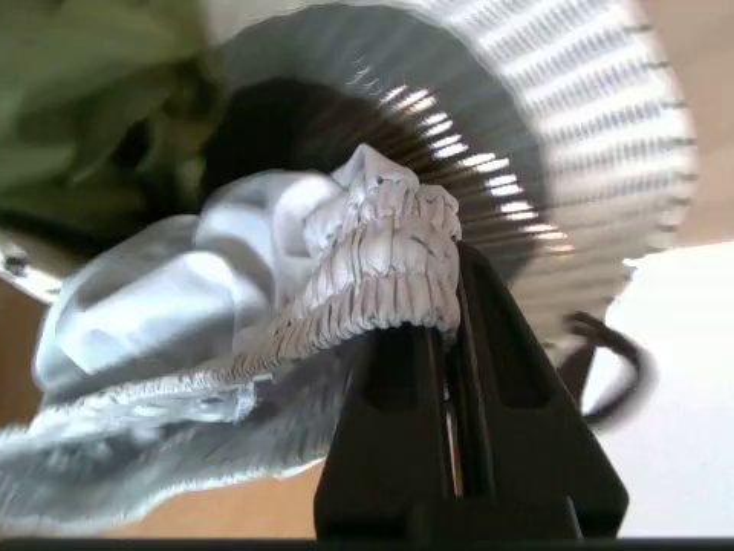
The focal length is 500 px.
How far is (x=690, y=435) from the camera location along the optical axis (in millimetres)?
681

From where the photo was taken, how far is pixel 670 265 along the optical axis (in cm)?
82.0

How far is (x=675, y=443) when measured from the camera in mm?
693

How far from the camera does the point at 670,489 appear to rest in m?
0.676

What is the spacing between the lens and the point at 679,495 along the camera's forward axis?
2.169ft

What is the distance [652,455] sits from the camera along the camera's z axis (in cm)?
71.6

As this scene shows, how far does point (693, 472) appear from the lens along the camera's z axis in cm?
65.9
